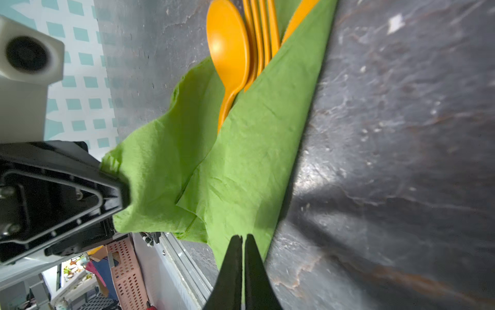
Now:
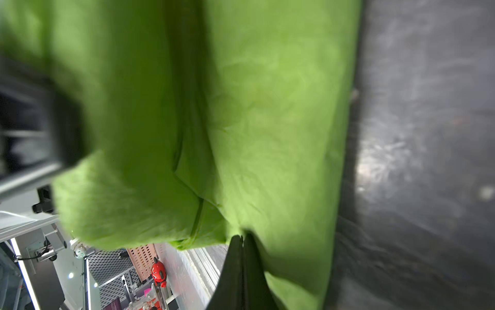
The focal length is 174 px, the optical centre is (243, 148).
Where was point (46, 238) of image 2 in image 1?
[29, 290]
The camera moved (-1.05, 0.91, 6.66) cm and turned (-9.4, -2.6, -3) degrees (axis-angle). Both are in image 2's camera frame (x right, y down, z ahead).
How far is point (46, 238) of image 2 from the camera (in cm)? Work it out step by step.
Same point in image 1: (29, 290)
Lens distortion: small, but non-square pixels can throw off triangulation
Depth ~ 65.0 cm
